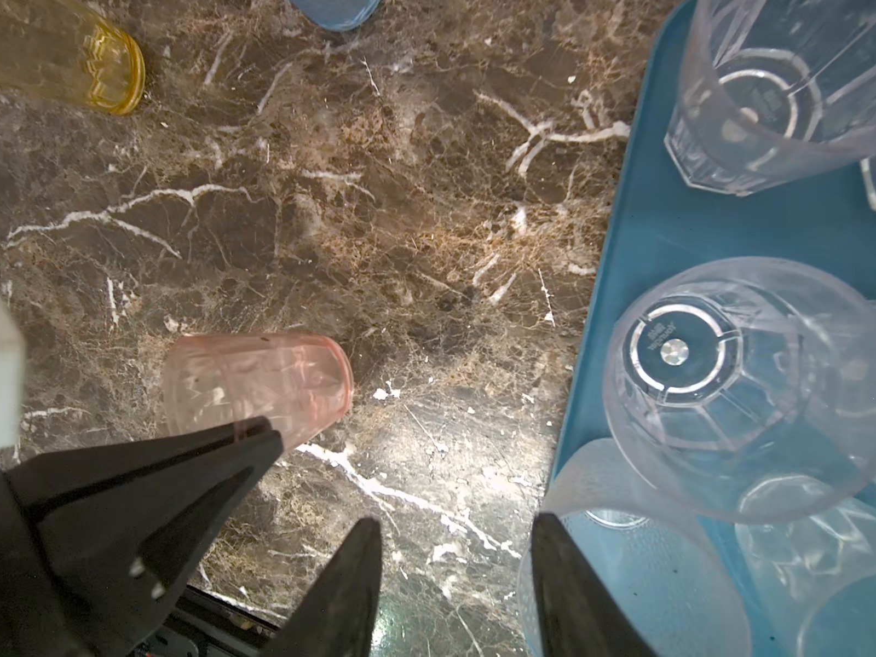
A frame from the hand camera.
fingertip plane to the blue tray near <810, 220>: 12.4 centimeters
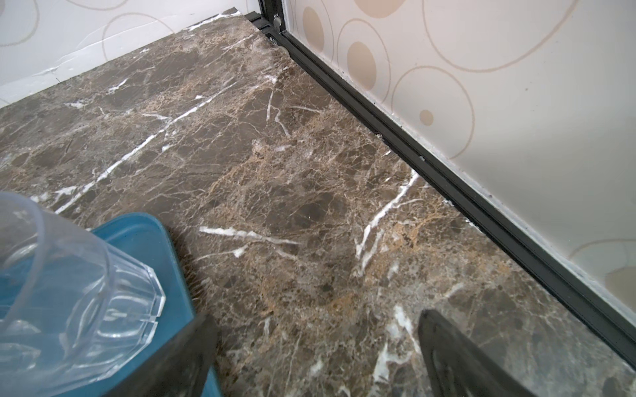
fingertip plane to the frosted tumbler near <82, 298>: 0.9 centimeters
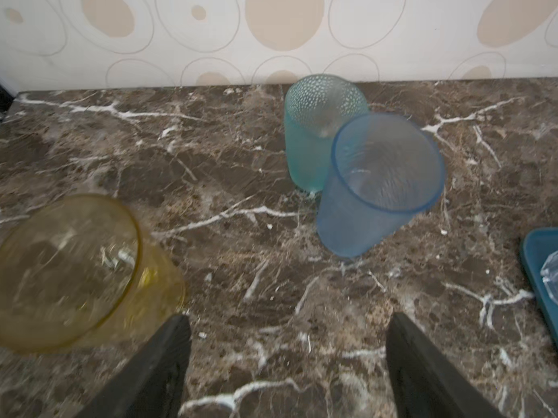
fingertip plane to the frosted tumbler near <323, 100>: 22.6 centimeters
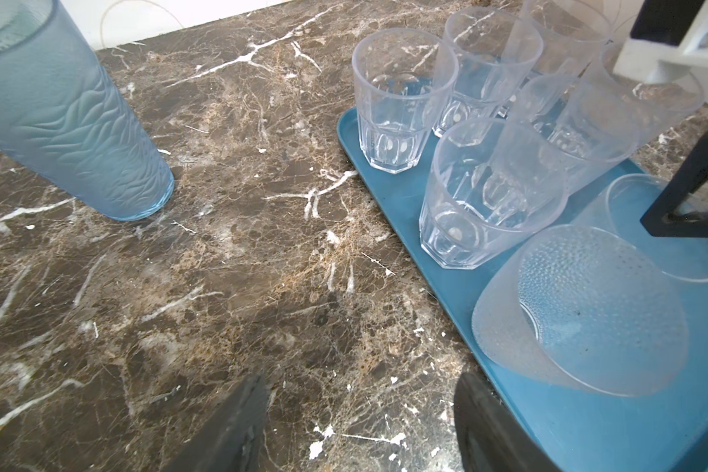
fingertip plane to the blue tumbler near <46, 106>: 10.4 centimeters
